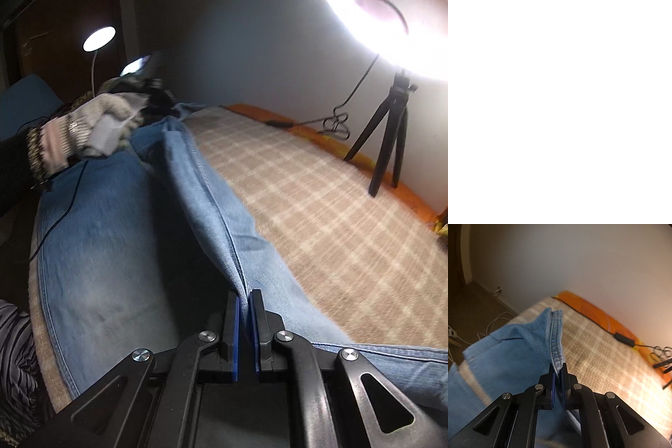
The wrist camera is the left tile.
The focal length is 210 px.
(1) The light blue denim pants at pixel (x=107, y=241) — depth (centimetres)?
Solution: about 24.2 cm
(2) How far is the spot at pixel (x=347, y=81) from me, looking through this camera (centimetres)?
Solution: about 28.5 cm
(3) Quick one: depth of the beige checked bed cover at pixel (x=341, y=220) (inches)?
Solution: about 9.5 in
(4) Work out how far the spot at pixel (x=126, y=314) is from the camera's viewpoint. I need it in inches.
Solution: about 7.0 in
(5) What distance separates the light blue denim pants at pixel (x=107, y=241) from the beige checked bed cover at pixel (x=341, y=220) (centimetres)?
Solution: about 29.9 cm
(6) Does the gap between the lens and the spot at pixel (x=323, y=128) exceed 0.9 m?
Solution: nope
